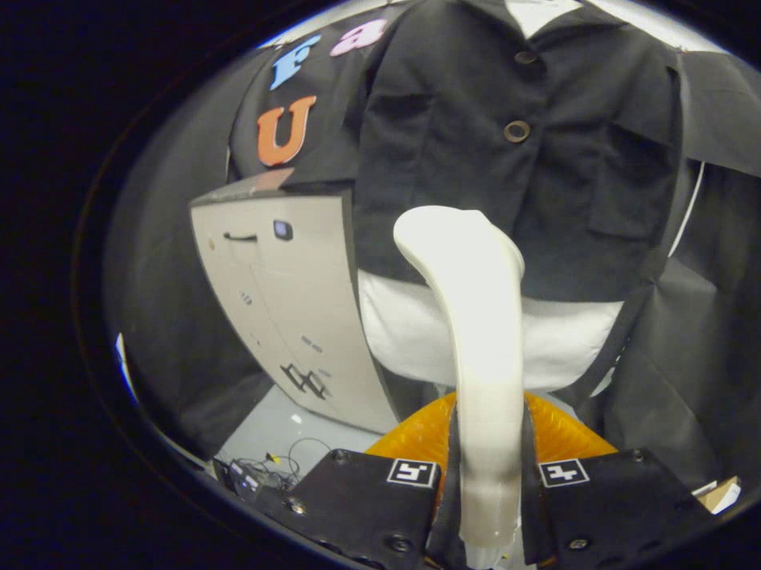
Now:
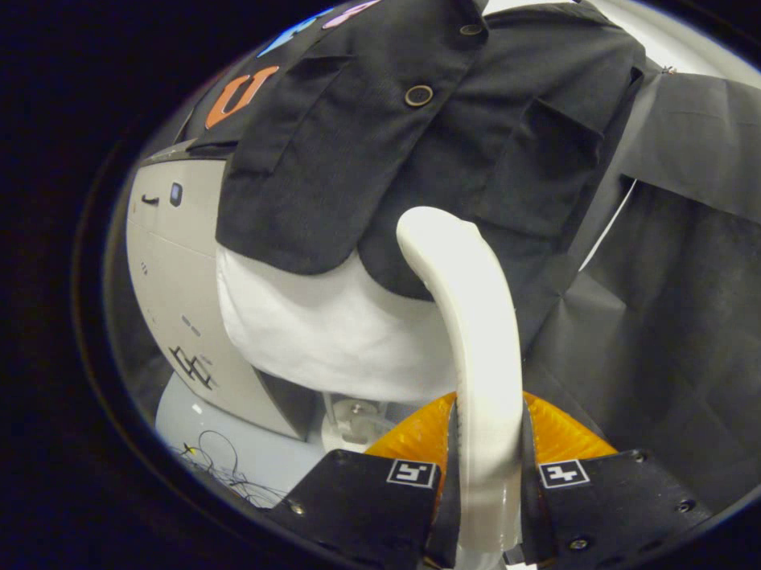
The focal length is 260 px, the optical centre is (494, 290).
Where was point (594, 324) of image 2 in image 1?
[687, 308]
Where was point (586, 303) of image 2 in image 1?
[678, 288]
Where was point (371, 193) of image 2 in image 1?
[503, 221]
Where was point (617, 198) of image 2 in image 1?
[691, 181]
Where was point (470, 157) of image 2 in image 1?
[579, 183]
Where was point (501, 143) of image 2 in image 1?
[595, 164]
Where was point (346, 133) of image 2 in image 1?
[464, 170]
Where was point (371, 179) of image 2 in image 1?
[501, 209]
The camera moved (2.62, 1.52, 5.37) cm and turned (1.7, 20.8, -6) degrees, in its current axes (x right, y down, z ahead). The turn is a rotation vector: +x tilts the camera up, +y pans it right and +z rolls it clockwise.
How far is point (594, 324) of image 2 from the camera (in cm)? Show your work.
Match in image 1: (687, 308)
Lens distortion: too large to triangulate
Depth: about 74.6 cm
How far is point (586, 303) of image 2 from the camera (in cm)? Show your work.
Match in image 1: (678, 288)
Lens distortion: too large to triangulate
Depth: about 77.0 cm
